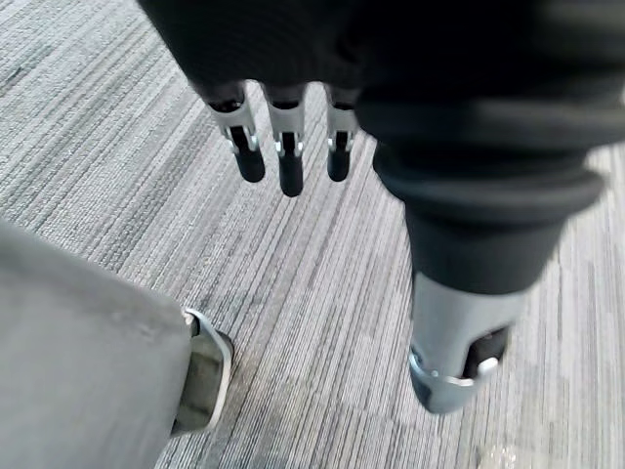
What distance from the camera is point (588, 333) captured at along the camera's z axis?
0.709 meters

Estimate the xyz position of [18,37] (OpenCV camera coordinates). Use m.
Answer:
(-0.446, -0.303, 0.423)

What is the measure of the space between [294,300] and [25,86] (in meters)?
0.486

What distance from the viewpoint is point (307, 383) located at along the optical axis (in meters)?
0.431

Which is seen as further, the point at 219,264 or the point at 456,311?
the point at 219,264

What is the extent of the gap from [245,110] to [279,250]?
36.2cm

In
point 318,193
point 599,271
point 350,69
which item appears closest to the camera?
point 350,69

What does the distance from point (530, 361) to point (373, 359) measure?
374mm

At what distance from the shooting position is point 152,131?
457mm

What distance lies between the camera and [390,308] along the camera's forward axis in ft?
1.701

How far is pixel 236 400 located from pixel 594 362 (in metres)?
0.807

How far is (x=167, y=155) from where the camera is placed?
45.3cm

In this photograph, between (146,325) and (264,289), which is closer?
(146,325)

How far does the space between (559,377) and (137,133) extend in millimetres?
920

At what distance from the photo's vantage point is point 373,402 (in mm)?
460

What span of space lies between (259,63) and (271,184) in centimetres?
44.5

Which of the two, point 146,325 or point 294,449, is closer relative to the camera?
point 146,325

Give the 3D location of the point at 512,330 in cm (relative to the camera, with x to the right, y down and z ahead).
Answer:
(39.5, 18.0, 61.5)

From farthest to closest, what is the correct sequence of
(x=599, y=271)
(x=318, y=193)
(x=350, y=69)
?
1. (x=599, y=271)
2. (x=318, y=193)
3. (x=350, y=69)

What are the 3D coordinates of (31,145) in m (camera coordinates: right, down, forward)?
(-0.386, -0.131, 0.392)

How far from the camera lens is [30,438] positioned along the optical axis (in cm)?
9.5

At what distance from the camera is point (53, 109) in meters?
0.413

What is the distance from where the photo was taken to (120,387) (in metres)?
0.128
